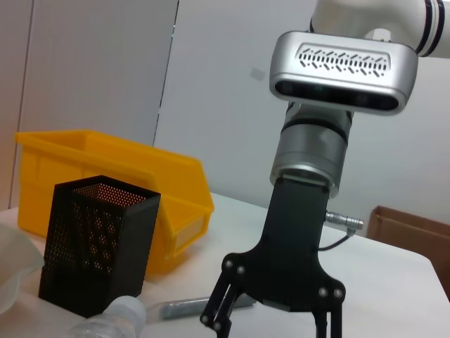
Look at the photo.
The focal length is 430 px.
For the pen holder, the width is 10 cm.
The z-distance from the camera to the pen holder is 37 cm.
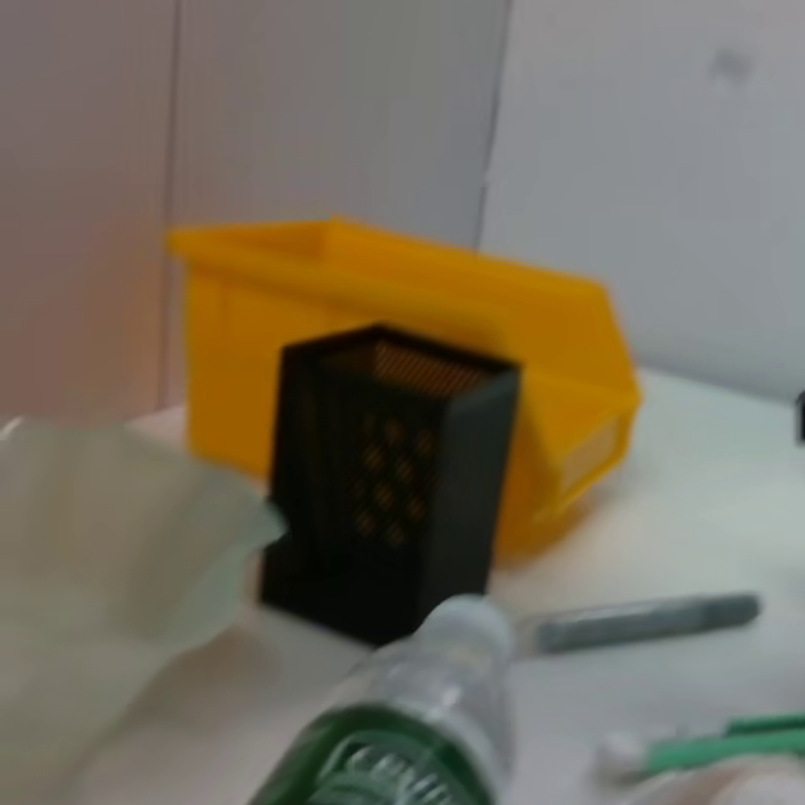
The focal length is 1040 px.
The z-distance from the camera to the yellow bin is 51 cm.
